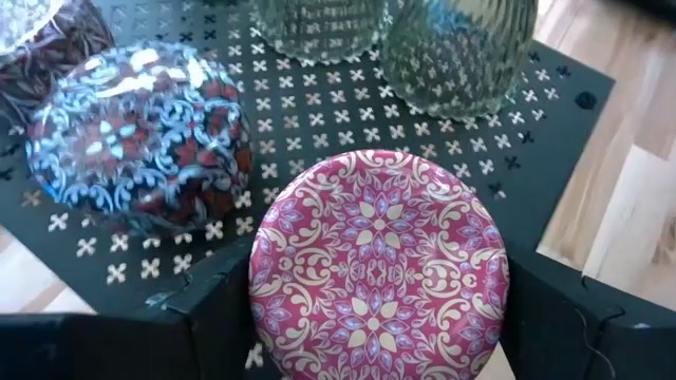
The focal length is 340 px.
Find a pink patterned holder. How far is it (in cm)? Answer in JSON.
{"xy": [378, 273], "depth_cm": 8.2}
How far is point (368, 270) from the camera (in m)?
0.08
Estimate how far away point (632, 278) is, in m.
0.26
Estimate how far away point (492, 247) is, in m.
0.08
